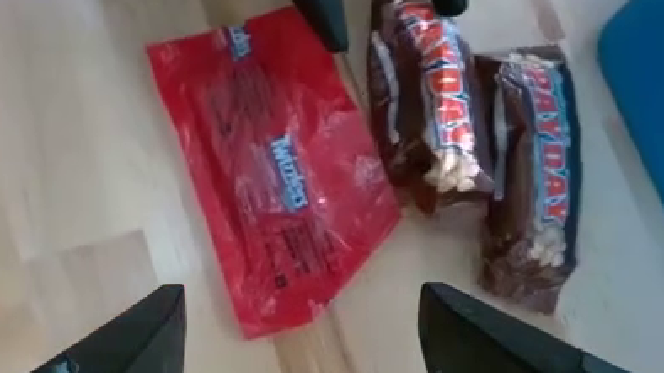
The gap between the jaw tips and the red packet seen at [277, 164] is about 0.087 metres.
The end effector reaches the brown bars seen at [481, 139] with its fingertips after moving 0.060 metres to the right, 0.017 metres up and 0.082 metres forward.
